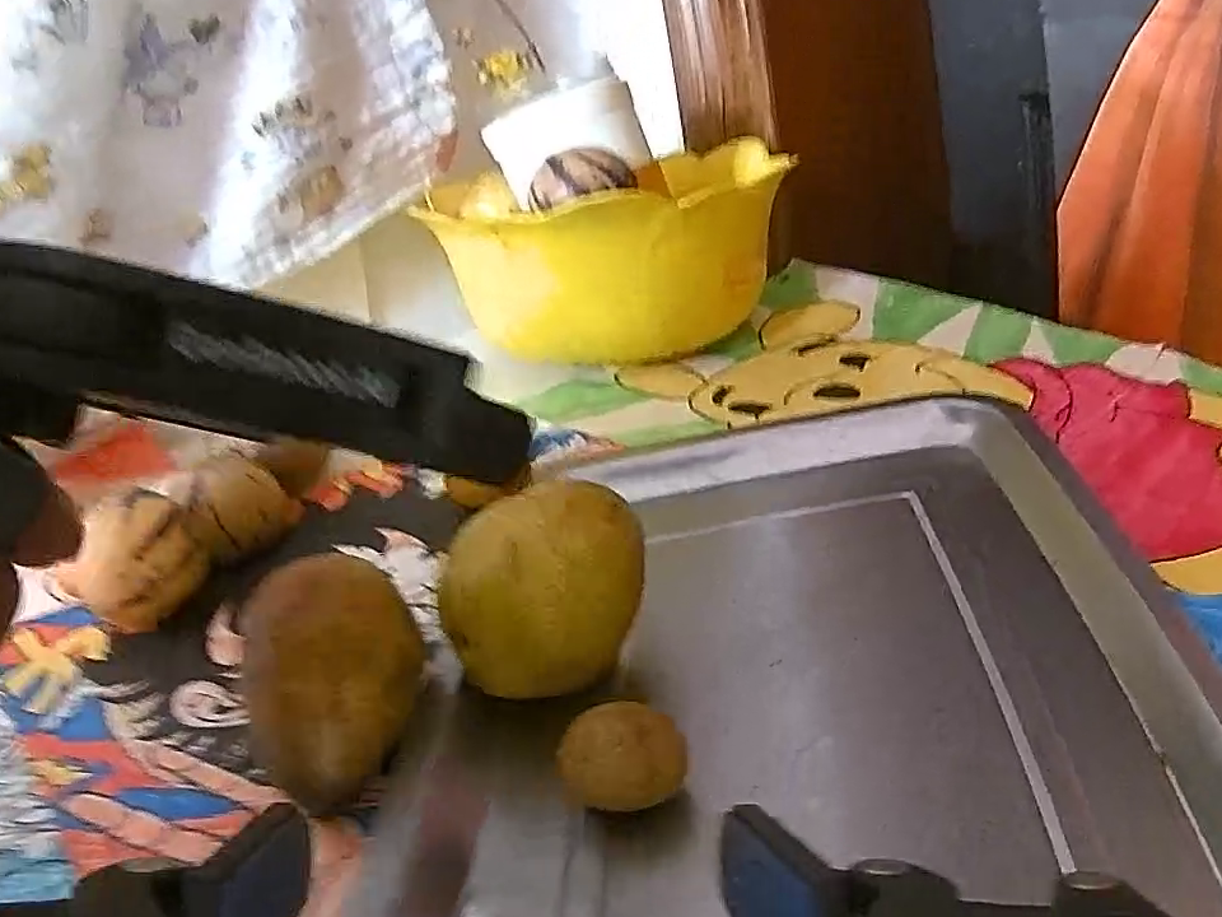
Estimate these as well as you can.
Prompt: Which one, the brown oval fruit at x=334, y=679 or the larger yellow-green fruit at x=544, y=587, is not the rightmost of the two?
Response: the brown oval fruit

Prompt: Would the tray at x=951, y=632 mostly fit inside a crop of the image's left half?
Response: no

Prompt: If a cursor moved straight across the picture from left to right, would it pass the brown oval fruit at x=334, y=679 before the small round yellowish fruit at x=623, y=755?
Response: yes

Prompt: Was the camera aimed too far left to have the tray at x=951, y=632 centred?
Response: yes

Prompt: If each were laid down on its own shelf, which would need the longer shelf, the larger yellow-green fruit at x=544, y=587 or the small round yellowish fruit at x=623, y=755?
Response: the larger yellow-green fruit

